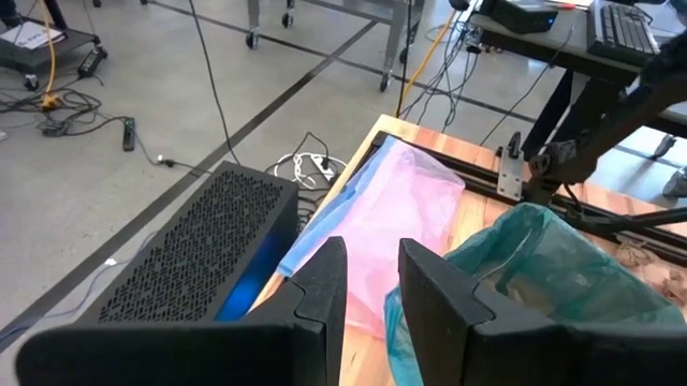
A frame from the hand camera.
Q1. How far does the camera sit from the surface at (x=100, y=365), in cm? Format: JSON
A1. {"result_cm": 3}

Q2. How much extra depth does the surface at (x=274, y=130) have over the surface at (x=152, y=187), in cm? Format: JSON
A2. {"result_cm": 44}

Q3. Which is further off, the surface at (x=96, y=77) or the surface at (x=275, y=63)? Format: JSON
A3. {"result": "surface at (x=275, y=63)"}

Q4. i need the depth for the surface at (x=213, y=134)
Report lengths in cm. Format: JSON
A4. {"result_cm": 205}

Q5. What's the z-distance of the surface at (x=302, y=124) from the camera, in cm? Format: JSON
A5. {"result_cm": 223}

